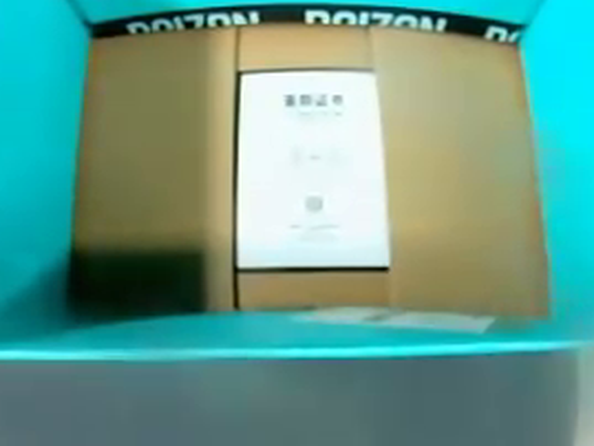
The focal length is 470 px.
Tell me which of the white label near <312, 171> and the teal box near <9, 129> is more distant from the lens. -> The white label
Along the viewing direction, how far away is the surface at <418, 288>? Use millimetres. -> Roughly 339 mm
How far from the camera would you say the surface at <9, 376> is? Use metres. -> Roughly 0.340 m
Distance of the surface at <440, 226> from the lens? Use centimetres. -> Roughly 34.7 cm
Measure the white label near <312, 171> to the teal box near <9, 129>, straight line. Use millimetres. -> Roughly 223 mm
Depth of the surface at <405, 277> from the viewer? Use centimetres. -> Roughly 34.1 cm
